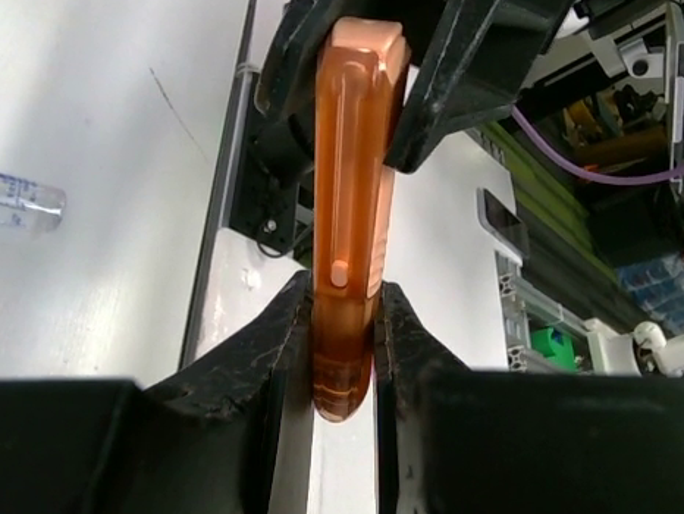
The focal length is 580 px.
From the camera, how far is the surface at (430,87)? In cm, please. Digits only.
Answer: 9.7
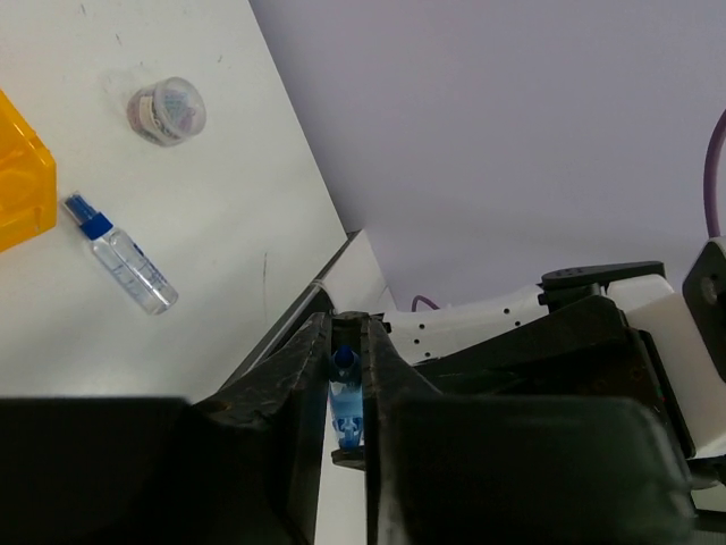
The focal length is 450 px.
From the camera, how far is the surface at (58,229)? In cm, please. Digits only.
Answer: 37.8
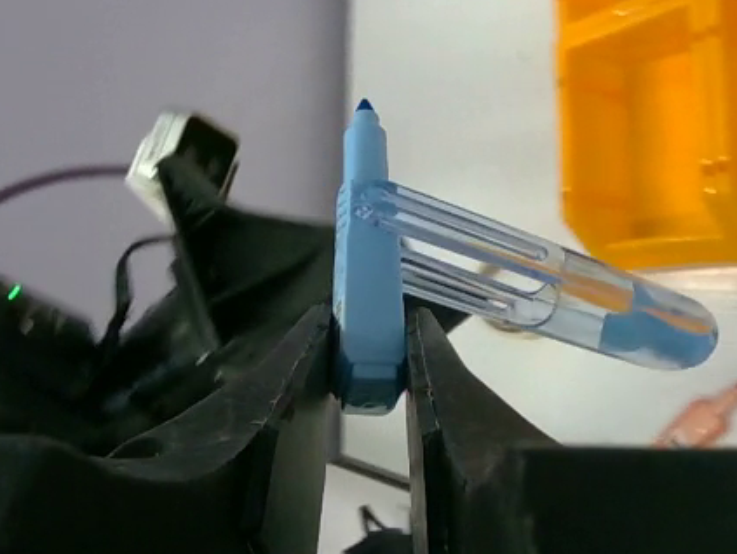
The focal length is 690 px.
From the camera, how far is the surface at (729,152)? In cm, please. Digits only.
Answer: 40.4
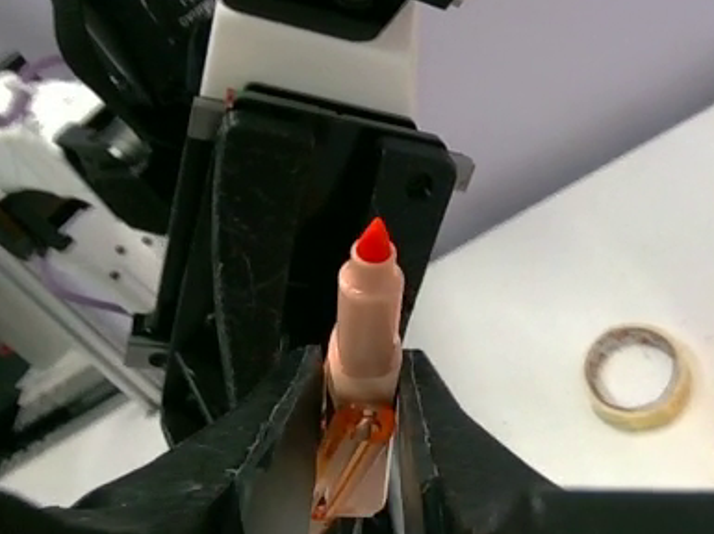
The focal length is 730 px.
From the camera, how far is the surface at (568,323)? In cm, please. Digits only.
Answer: 67.3
